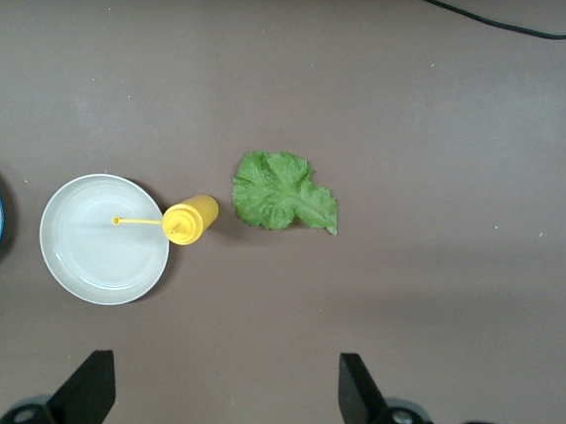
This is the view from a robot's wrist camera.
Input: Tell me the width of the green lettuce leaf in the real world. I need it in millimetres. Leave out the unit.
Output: 141
